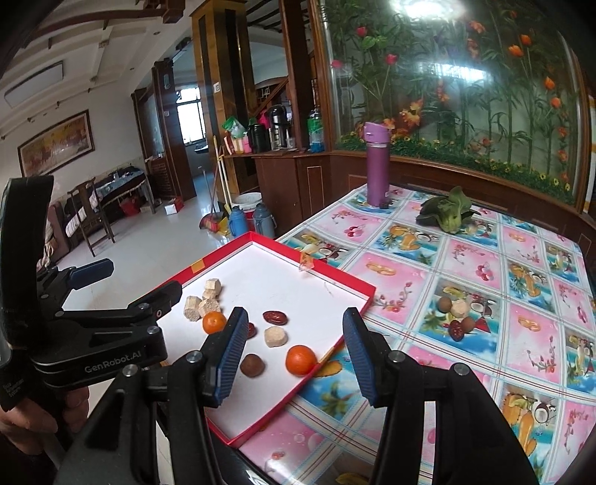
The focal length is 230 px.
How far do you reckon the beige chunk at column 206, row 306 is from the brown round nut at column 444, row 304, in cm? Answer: 32.6
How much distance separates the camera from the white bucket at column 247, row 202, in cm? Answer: 196.7
